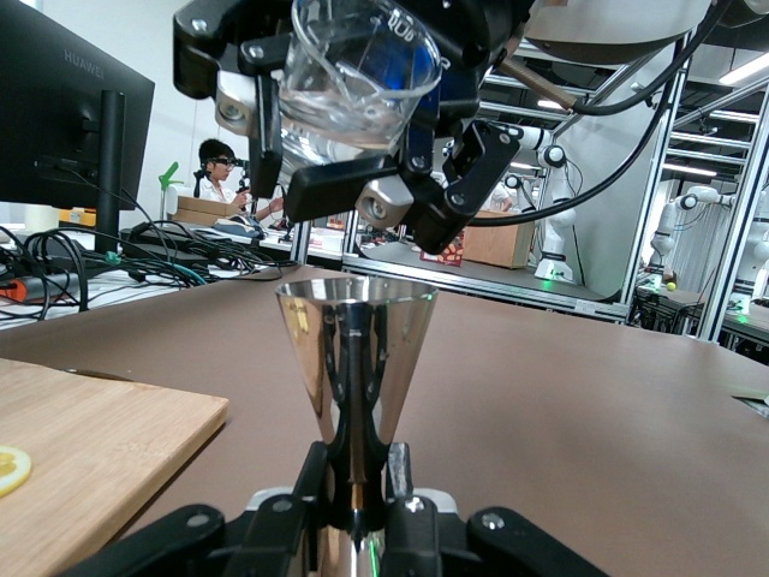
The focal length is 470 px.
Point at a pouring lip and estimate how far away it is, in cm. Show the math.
Pixel: (340, 289)
Edge pixels: (275, 290), (437, 290)
Apparent size = 437 − 275 = 162 px
True size ≈ 4.4 cm
Distance from the camera = focal length × true size ÷ apparent size = 470 × 4.4 ÷ 162 = 12.8 cm
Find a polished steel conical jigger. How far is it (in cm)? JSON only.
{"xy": [356, 329], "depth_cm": 10.9}
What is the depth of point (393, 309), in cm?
11.0
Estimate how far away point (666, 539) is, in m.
0.32
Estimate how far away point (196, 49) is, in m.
0.20
